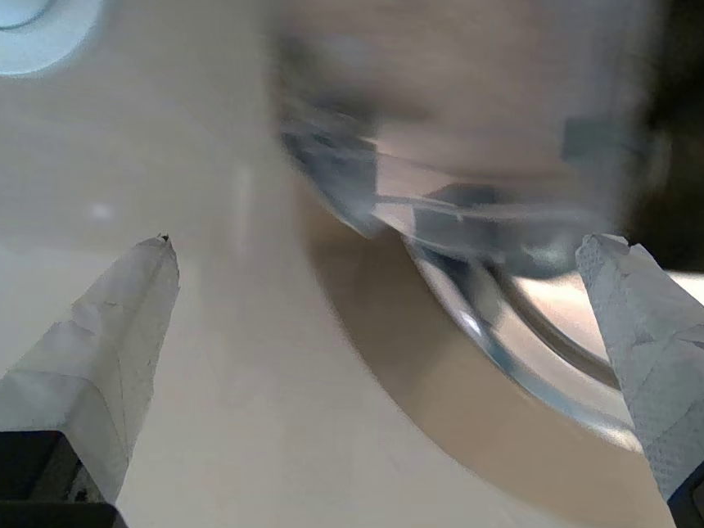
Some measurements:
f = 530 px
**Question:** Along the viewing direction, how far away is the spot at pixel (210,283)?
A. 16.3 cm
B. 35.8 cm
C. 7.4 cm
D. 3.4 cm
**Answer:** A

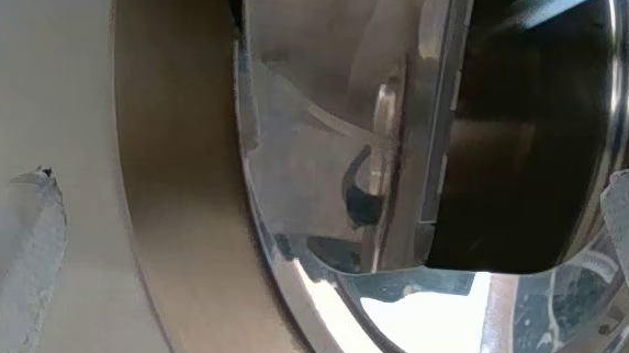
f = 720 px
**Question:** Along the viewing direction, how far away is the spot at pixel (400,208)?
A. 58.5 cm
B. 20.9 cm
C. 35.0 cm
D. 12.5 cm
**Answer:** B

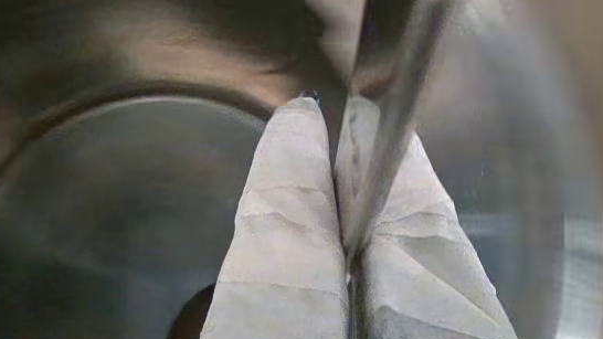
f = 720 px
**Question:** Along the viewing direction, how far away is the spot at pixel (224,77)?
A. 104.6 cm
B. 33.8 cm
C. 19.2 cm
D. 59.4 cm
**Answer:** C

